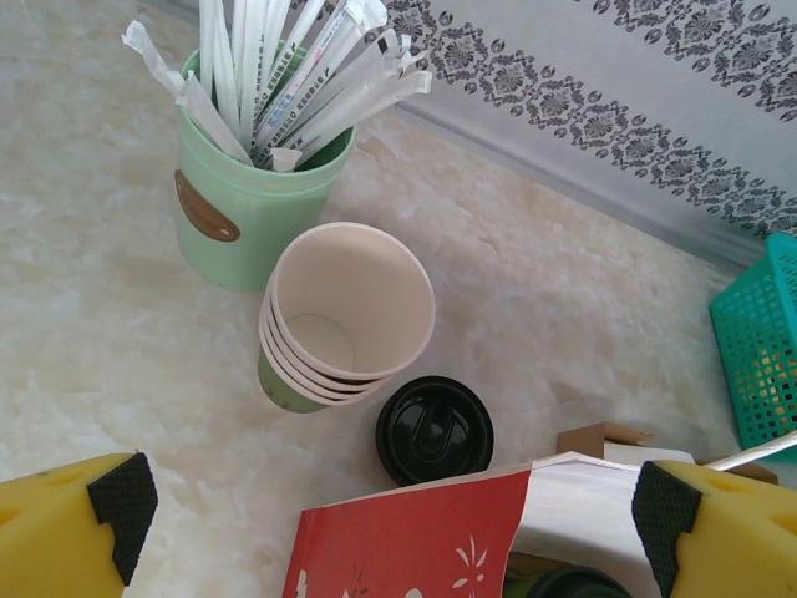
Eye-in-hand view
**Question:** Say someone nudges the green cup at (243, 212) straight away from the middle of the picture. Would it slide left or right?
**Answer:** left

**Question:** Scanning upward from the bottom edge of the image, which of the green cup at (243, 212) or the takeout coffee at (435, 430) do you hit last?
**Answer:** the green cup

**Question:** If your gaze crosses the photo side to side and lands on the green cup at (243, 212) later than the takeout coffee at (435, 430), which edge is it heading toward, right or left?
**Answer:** left

